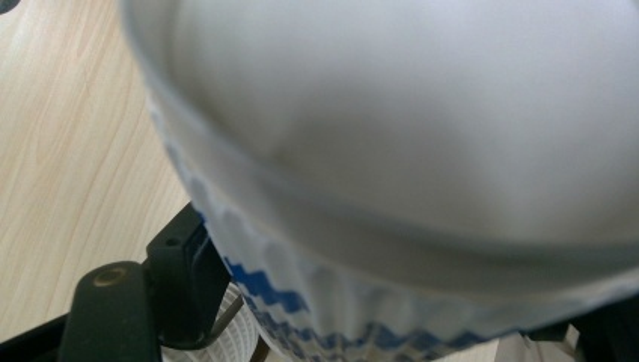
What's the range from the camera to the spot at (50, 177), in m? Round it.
approx. 0.28 m
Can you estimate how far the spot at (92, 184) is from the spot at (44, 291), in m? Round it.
approx. 0.10 m
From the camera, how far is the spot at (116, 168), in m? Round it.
approx. 0.28 m
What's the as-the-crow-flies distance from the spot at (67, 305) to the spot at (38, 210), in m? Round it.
approx. 0.08 m
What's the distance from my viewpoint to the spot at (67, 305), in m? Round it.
approx. 0.27 m
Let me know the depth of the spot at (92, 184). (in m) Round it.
approx. 0.28 m
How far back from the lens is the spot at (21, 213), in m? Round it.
approx. 0.28 m
